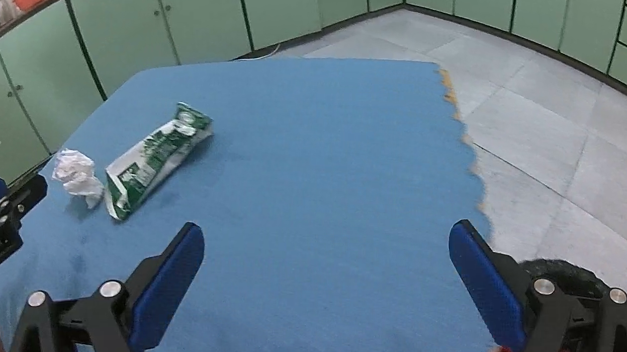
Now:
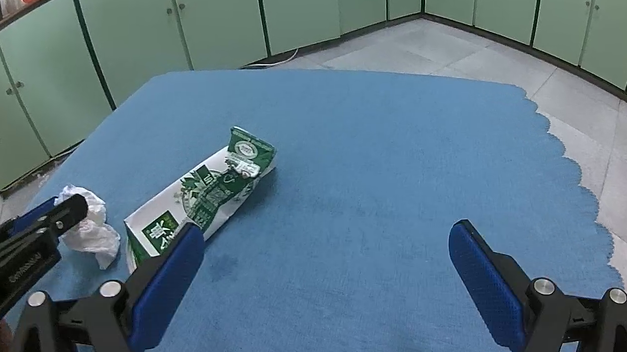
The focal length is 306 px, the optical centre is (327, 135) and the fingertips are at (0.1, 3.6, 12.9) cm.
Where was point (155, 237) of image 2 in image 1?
[126, 180]
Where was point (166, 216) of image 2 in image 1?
[133, 166]
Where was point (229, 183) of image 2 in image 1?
[174, 140]
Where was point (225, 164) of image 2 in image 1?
[172, 127]
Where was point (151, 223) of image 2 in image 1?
[123, 171]
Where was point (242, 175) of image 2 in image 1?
[182, 134]
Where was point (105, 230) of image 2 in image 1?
[93, 180]
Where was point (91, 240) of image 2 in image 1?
[84, 186]
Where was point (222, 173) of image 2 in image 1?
[169, 133]
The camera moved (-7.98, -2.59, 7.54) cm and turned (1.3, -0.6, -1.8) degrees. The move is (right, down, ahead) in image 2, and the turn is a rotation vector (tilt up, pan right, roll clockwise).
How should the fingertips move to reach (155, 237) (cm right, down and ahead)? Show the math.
Match in image 1: (126, 180)
Lens distortion: too large to triangulate
Depth by eye ~ 17.3 cm
Right of the camera ~ -11.5 cm
Down from the camera ~ 6.8 cm
From the fingertips = (right, down, depth) - fingertips = (-11.5, 6.8, 17.3) - (0.1, 3.6, 12.9) = (-11.6, 3.2, 4.4) cm
If I closed now, would that point be between the fingertips? no
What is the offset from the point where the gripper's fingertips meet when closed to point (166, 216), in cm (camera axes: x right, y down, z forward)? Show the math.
Match in image 1: (133, 166)
Lens distortion: too large to triangulate
Depth by eye ~ 18.2 cm
Right of the camera ~ -10.9 cm
Down from the camera ~ 5.5 cm
From the fingertips = (right, down, depth) - fingertips = (-10.9, 5.5, 18.2) - (0.1, 3.6, 12.9) = (-11.0, 1.9, 5.3) cm
If I closed now, would that point be between the fingertips? no
